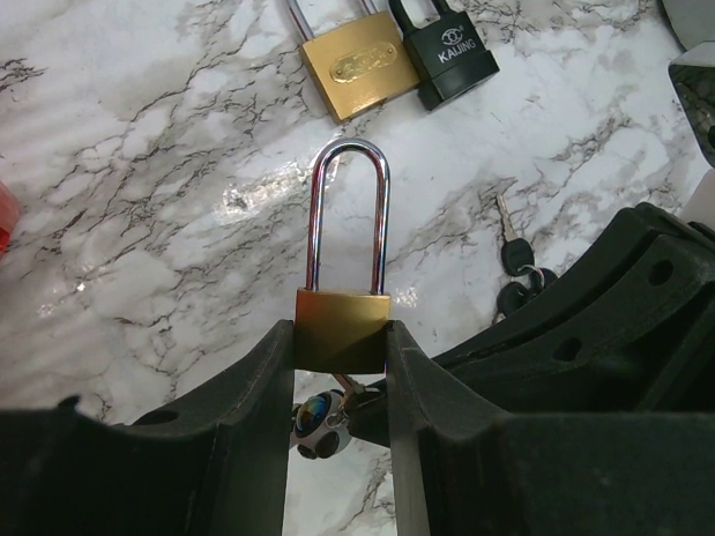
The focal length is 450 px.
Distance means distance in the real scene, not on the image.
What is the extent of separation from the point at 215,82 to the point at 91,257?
12.1cm

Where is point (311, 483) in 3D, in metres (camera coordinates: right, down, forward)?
(-0.029, 0.136, 0.282)

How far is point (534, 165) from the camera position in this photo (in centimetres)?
35.4

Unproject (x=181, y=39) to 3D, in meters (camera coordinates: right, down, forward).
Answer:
(-0.100, -0.131, 0.259)

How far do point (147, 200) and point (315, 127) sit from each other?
0.110 meters

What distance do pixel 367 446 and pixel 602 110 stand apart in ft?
1.100

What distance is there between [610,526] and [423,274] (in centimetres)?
28.8

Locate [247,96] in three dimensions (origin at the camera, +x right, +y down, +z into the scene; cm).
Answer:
(-6.6, -10.3, 27.3)

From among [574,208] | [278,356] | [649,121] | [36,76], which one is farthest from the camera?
[649,121]

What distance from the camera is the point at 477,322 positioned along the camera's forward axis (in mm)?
331

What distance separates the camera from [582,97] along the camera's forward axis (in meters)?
0.375

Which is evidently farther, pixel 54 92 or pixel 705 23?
pixel 705 23

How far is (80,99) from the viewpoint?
240 millimetres

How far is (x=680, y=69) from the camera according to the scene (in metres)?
0.136

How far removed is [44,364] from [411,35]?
0.286 meters

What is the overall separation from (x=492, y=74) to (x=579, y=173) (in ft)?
0.404

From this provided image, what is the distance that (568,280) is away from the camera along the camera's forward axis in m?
0.153

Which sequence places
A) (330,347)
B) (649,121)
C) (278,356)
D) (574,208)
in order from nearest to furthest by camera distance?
1. (278,356)
2. (330,347)
3. (574,208)
4. (649,121)

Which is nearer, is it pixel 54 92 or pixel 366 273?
pixel 54 92

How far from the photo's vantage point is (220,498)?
68 mm

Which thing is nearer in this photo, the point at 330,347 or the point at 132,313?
the point at 330,347

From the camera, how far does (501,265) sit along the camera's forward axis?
0.340 metres

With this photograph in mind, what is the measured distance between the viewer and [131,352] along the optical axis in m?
0.246
